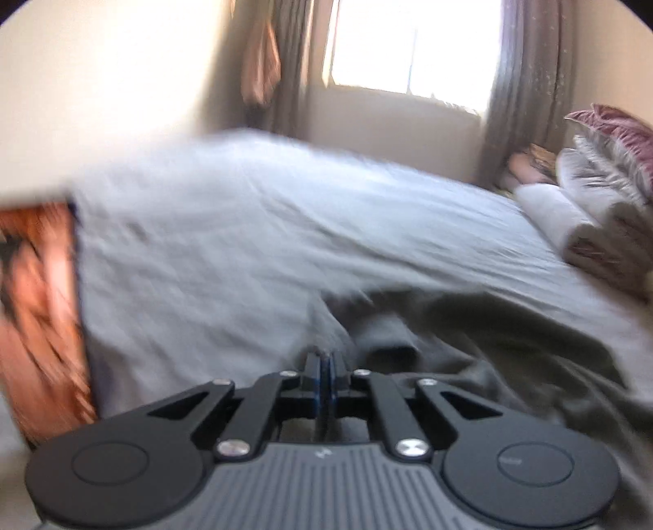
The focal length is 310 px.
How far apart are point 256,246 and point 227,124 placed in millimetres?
2219

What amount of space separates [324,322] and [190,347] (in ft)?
0.398

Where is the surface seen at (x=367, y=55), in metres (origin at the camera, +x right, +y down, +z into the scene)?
(0.357, -1.889, 1.944)

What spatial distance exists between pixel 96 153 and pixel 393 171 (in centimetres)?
147.5

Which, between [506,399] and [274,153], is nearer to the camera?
[506,399]

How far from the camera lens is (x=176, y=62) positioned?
1.379 m

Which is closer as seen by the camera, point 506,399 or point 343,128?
point 506,399

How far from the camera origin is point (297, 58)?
6.179ft

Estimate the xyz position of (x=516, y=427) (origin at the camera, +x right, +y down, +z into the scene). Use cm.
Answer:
(5.0, 3.6, 6.1)

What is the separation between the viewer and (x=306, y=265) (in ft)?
1.213

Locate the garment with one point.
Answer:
(468, 338)

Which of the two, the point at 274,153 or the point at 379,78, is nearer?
the point at 274,153

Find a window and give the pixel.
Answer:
[412, 44]

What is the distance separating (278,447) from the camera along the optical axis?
6.2cm

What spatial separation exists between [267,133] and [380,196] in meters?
1.916

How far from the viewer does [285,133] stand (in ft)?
7.288

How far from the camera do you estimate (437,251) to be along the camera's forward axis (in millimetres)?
475

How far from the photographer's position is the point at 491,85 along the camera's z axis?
62.51 inches

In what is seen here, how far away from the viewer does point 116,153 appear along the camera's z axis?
1282 millimetres
